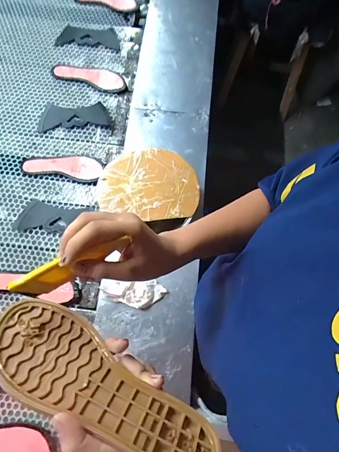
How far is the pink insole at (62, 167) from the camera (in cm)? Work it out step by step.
Edges: (24, 161), (102, 172)
Physical span: about 22.2 cm
Span in pixels = sqrt((102 - 24)^2 + (172 - 161)^2) = 79 px
Focal length: about 280 px
Depth = focal length * physical span / span in pixels = 280 * 22.2 / 79 = 78.7 cm
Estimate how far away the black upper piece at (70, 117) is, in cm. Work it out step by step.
Edges: (38, 122), (111, 117)
Physical span: about 21.9 cm
Span in pixels = sqrt((111 - 38)^2 + (122 - 117)^2) = 73 px
Depth = focal length * physical span / span in pixels = 280 * 21.9 / 73 = 84.0 cm
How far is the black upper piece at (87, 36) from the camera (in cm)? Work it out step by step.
Edges: (56, 38), (119, 43)
Physical span: about 21.4 cm
Span in pixels = sqrt((119 - 56)^2 + (43 - 38)^2) = 63 px
Depth = focal length * physical span / span in pixels = 280 * 21.4 / 63 = 95.1 cm
